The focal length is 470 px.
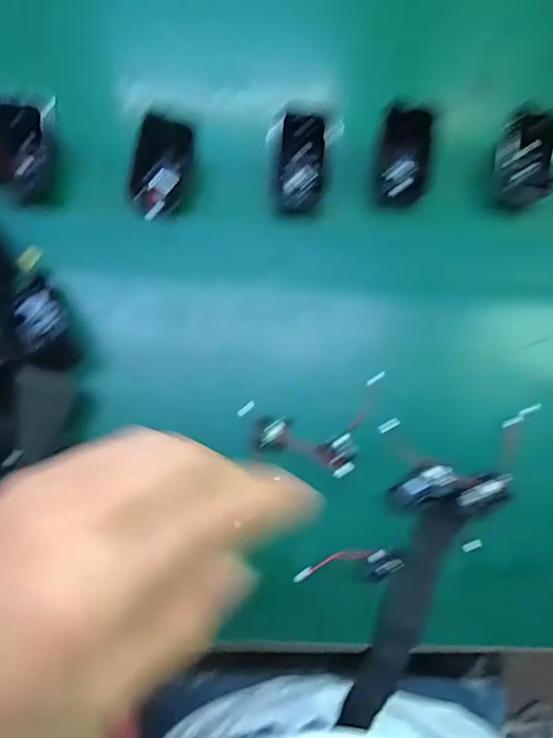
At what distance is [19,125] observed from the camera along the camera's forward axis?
1.152 feet

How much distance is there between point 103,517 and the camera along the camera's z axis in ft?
0.469

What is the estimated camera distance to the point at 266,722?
0.364 m

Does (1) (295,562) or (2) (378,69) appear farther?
(2) (378,69)

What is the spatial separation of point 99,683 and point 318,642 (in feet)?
0.624

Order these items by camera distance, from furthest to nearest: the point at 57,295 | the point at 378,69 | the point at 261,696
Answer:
the point at 378,69 > the point at 261,696 > the point at 57,295

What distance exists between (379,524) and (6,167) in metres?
0.379

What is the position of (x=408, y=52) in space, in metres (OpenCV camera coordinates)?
(0.232, -0.557, 0.831)

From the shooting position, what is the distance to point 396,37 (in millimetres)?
831

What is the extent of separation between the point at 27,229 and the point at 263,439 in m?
0.243

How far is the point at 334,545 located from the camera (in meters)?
0.319

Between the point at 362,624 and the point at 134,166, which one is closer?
the point at 362,624

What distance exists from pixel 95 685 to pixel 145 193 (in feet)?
1.081

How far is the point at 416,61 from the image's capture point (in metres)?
0.834

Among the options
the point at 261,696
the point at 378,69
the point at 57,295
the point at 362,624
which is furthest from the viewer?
the point at 378,69

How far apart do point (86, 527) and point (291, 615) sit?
20.8 centimetres

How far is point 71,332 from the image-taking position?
1.082ft

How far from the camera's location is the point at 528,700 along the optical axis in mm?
911

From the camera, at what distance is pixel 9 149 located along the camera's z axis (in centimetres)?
35.4

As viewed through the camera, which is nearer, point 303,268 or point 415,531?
point 415,531

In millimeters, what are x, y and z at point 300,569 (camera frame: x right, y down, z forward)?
(16, 132, 312)

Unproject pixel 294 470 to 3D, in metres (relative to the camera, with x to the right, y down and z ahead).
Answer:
(0.013, 0.070, 0.327)

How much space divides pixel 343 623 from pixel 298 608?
0.101 feet
